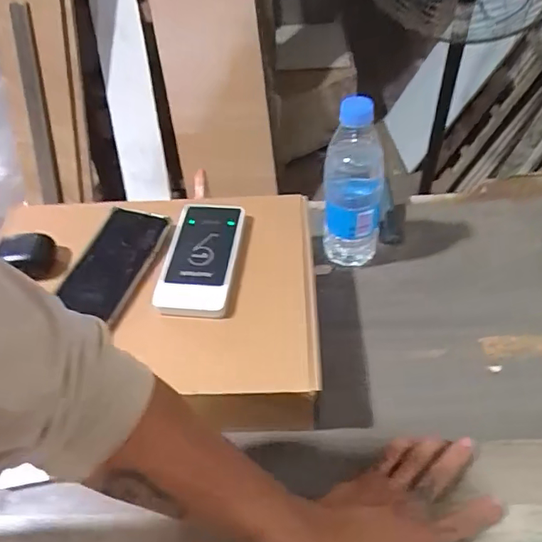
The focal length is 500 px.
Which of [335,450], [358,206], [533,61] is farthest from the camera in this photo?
[533,61]

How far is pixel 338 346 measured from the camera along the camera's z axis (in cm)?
57.2

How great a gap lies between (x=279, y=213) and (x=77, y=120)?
1207 millimetres

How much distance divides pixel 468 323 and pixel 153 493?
40.1 centimetres

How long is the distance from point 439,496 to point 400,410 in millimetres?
99

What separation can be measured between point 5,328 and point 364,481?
0.32 metres

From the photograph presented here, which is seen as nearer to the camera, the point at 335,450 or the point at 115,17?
the point at 335,450

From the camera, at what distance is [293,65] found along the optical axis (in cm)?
207.2

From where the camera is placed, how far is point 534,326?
559 mm

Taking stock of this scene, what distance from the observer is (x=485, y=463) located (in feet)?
1.46

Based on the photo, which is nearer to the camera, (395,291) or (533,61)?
(395,291)

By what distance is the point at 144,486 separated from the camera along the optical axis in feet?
1.02

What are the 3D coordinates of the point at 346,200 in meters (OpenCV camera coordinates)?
(0.086, -0.079, 0.565)

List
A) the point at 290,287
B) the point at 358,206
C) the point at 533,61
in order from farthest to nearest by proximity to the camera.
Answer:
1. the point at 533,61
2. the point at 290,287
3. the point at 358,206

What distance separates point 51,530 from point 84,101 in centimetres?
137.8

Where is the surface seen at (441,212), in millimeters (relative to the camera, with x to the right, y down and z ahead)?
(234, -81, 685)

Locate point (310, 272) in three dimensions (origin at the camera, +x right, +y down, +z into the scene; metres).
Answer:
(0.049, 0.001, 0.622)

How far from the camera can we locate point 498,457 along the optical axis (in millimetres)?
453

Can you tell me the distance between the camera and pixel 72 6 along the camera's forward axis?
130.1 centimetres

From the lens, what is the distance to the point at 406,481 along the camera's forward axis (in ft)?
1.41

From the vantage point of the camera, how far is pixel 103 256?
1.747 feet

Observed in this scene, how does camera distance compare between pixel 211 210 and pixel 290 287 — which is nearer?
pixel 211 210

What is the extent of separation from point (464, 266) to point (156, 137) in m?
1.24
